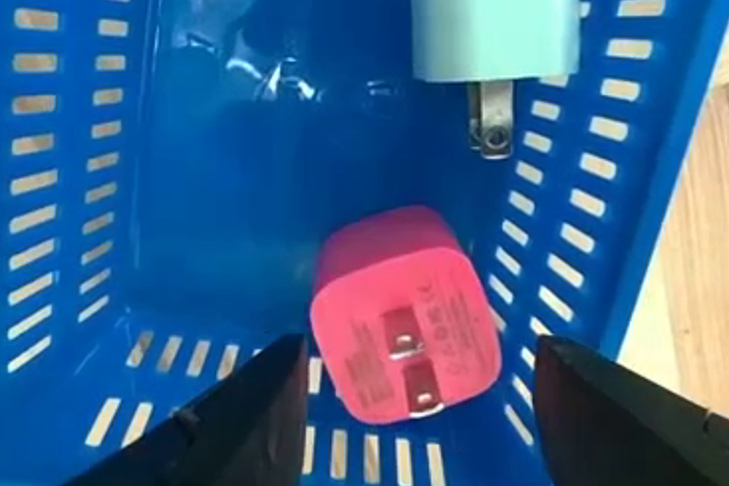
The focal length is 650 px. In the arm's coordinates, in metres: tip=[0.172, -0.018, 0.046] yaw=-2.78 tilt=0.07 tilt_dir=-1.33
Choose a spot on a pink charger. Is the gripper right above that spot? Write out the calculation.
Pink charger: at (406, 342)
Spot straight below the gripper: (423, 327)
Offset right in the picture ~ -0.003 m
Offset up in the picture ~ -0.003 m
Picture right, in the arm's axes = (cos(yaw), sin(yaw)) = (cos(-2.78), sin(-2.78)) = (-0.935, -0.354)
Picture up, in the arm's axes = (-sin(yaw), cos(yaw)) = (0.354, -0.935)
Move = offset right * picture right + offset up * picture up = -0.003 * (-0.935, -0.354) + (-0.003) * (0.354, -0.935) = (0.002, 0.004) m
Target = tip + move = (0.172, -0.018) + (0.002, 0.004) = (0.174, -0.014) m
Distance to move = sqrt(0.002**2 + 0.004**2) = 0.004 m
Lined up (within 0.02 m)? 0.004 < 0.02, so yes
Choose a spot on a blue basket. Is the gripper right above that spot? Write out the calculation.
Blue basket: at (100, 203)
Spot straight below the gripper: (423, 327)
Offset right in the picture ~ -0.069 m
Offset up in the picture ~ 0.021 m
Picture right, in the arm's axes = (cos(yaw), sin(yaw)) = (cos(-2.78), sin(-2.78)) = (-0.935, -0.354)
Picture up, in the arm's axes = (-sin(yaw), cos(yaw)) = (0.354, -0.935)
Move = offset right * picture right + offset up * picture up = -0.069 * (-0.935, -0.354) + 0.021 * (0.354, -0.935) = (0.072, 0.005) m
Target = tip + move = (0.172, -0.018) + (0.072, 0.005) = (0.244, -0.013) m
Distance to move = sqrt(0.072**2 + 0.005**2) = 0.072 m
Lined up (within 0.02 m)? 0.072 >= 0.02, so no
